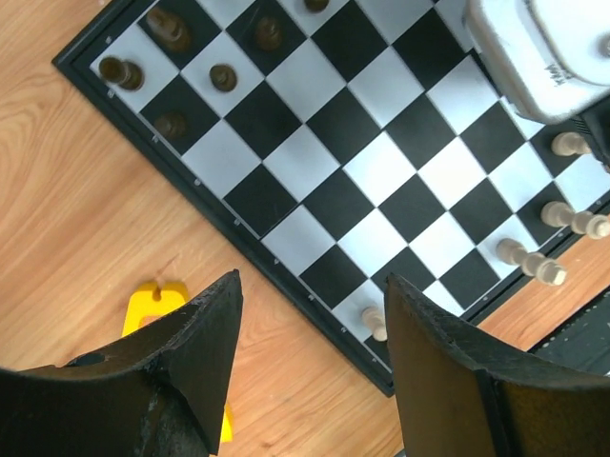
camera depth of the spot at pixel (80,49) (inches) = 9.3
closest between the spot at pixel (211,427) and the spot at pixel (192,126) = spot at pixel (211,427)
the spot at pixel (351,289) camera range (inches) = 11.3
farther item, the spot at pixel (44,188) vs the spot at pixel (497,24) = spot at pixel (44,188)
the spot at pixel (590,69) depth (inches) = 3.6
